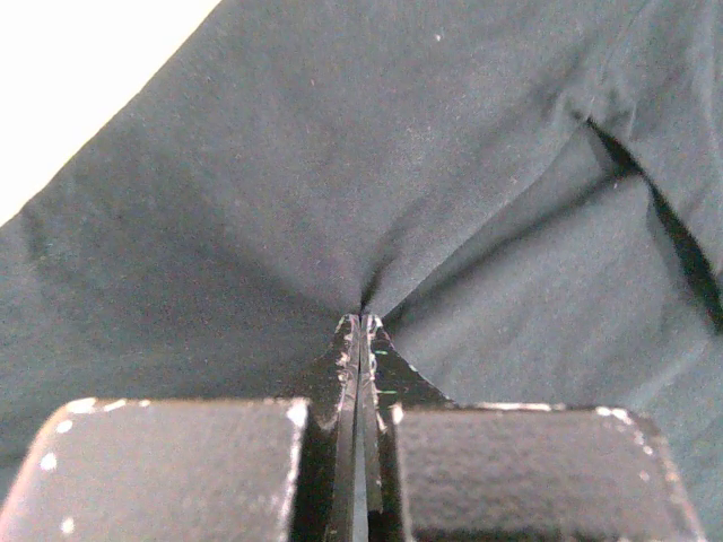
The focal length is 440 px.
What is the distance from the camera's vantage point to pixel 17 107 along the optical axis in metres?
0.147

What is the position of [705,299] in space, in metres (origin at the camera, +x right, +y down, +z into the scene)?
(0.133, 0.012, 0.169)

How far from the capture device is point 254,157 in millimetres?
150

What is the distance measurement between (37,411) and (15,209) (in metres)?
0.074

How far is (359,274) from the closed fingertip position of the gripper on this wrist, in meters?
0.018

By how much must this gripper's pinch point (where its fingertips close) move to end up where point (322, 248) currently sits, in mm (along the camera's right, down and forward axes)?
(-13, -25, 6)

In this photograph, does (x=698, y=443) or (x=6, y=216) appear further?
(x=698, y=443)

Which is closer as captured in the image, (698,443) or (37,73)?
(37,73)

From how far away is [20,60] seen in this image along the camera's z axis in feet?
0.477

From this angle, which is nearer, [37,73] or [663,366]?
[37,73]

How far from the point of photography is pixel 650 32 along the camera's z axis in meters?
0.149

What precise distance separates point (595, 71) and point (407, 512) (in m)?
0.166

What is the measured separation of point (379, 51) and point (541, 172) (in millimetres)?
71

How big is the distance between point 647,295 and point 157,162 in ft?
0.614

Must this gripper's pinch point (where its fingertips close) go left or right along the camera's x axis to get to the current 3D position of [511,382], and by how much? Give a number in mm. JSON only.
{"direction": "right", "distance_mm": 58}

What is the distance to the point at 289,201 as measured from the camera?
0.153m

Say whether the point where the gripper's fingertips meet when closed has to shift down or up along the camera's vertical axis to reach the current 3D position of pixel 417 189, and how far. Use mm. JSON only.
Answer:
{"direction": "up", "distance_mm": 46}

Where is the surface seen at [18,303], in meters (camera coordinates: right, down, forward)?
(-0.121, 0.012, 0.151)

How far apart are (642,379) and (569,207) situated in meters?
0.076

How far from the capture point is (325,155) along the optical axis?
15.1 centimetres

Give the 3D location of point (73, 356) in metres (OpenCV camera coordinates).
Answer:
(-0.105, 0.032, 0.156)

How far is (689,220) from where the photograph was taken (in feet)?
0.504

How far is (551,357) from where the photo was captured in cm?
16.8

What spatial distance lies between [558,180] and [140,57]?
0.152 m

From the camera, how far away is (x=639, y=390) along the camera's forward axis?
0.172 metres
